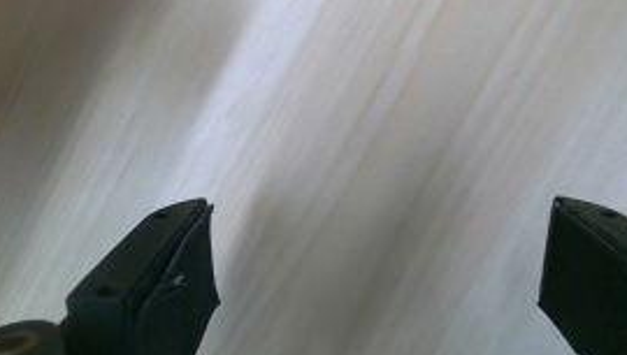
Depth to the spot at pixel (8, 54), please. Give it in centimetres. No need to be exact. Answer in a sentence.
The depth of the spot at pixel (8, 54) is 13 centimeters.
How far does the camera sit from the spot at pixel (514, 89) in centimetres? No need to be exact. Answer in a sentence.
The spot at pixel (514, 89) is at a depth of 13 centimeters.
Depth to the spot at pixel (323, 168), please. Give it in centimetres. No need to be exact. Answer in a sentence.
The distance between the lens and the spot at pixel (323, 168) is 13 centimeters.
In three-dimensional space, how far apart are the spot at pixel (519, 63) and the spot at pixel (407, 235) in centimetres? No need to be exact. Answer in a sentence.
A straight line from the spot at pixel (519, 63) to the spot at pixel (407, 235) would be 5 centimeters long.
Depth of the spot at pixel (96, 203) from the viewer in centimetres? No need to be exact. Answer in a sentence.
The distance between the lens and the spot at pixel (96, 203) is 13 centimeters.
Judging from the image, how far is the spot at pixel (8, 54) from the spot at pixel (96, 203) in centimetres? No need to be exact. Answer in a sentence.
Taking depth into account, the spot at pixel (8, 54) and the spot at pixel (96, 203) are 4 centimeters apart.
